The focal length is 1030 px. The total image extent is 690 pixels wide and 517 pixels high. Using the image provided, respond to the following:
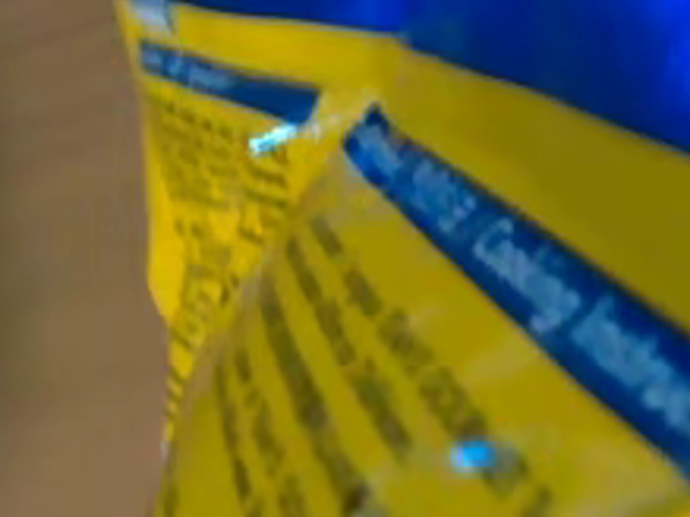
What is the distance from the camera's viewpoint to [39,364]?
0.26m

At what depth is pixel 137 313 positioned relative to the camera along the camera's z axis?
0.26 meters

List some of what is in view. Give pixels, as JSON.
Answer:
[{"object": "yellow packet", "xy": [578, 392]}]

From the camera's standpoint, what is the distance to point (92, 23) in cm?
25.4

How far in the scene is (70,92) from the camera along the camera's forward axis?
0.833ft

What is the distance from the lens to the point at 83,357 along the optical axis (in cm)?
25.7
